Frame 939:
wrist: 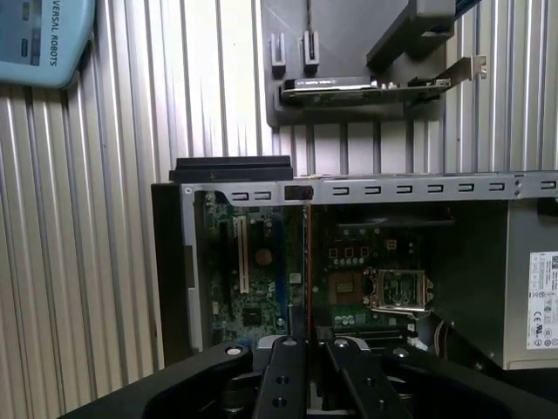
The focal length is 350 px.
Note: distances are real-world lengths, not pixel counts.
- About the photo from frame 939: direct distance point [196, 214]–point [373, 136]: 0.246m
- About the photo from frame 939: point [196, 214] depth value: 0.251m
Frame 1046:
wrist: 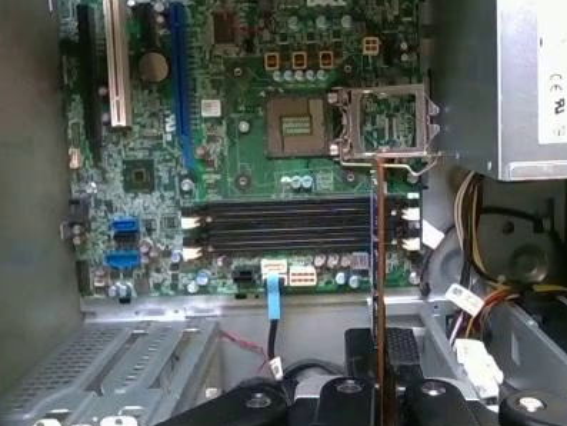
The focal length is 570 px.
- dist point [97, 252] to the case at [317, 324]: 0.166m
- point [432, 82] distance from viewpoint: 0.375m
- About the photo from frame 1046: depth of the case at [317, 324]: 0.427m
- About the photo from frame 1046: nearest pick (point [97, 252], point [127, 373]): Point [127, 373]
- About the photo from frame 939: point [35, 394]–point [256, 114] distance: 0.438m
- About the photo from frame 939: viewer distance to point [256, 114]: 0.395m
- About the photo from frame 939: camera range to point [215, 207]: 0.390m
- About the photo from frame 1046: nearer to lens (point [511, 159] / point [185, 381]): Point [511, 159]
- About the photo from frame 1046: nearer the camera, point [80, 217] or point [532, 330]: Point [532, 330]
